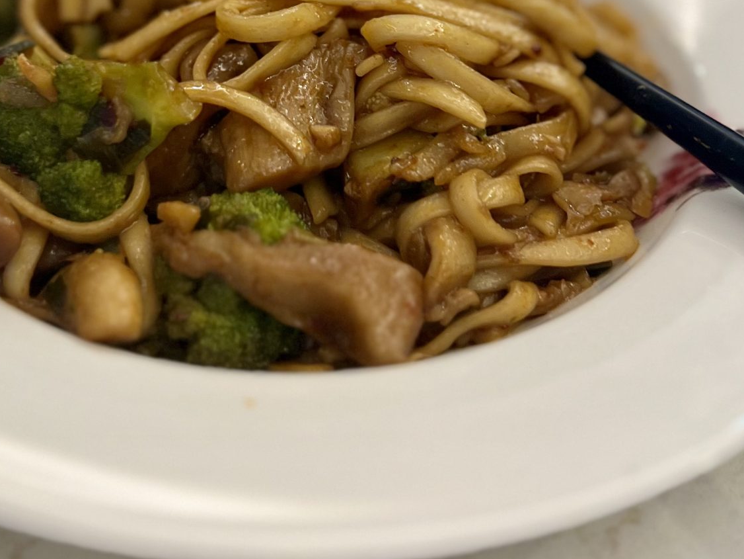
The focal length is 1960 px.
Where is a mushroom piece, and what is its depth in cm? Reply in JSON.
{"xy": [304, 108], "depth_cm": 42.6}
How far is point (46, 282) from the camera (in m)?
0.407
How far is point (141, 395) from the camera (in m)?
0.352
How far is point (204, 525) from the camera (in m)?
0.325
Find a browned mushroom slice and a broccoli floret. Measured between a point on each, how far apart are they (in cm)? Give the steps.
Browned mushroom slice: pixel (310, 288), depth ≈ 37.9 cm
Broccoli floret: pixel (228, 328), depth ≈ 38.3 cm
Gap in the image plane ≈ 1.8 cm
Depth gap = 38.3 − 37.9 = 0.4 cm
Distance = √(gap in the image plane² + depth gap²) = √(1.8² + 0.4²) = 1.8 cm
